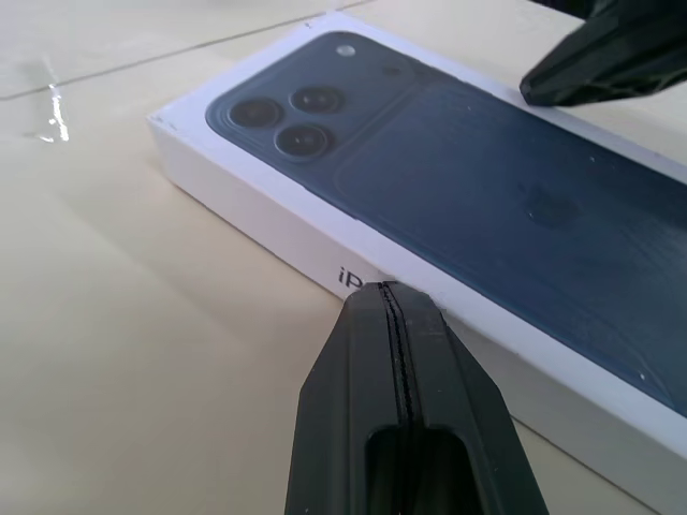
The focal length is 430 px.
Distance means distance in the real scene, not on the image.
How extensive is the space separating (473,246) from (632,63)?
8.6 cm

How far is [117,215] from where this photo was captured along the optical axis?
12.6 cm

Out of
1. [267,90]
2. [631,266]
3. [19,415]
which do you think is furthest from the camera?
[267,90]

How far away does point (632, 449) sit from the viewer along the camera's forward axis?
0.282 ft

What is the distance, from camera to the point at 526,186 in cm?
12.0

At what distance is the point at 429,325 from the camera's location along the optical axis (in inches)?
2.91

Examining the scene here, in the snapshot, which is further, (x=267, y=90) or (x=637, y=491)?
(x=267, y=90)

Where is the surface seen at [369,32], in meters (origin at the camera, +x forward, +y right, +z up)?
(0.162, 0.010, 0.088)

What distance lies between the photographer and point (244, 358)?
102 millimetres

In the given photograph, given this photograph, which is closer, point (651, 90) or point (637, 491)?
point (637, 491)

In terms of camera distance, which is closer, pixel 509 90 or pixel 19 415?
pixel 19 415

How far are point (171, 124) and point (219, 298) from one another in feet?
0.173

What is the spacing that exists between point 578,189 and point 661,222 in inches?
0.94

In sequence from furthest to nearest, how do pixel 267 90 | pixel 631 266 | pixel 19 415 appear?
pixel 267 90 > pixel 631 266 > pixel 19 415

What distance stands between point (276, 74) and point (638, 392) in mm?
132

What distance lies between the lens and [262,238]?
0.124 m

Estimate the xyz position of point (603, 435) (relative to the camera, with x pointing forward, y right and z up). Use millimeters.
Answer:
(87, 54, -36)

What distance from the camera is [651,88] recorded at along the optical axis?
0.448 feet

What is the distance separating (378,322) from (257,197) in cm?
5.5

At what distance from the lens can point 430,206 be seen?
10.9 cm

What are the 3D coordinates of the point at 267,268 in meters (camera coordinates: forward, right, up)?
(0.122, -0.022, -0.002)

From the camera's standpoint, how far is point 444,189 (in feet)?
0.373

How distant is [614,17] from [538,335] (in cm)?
11.0
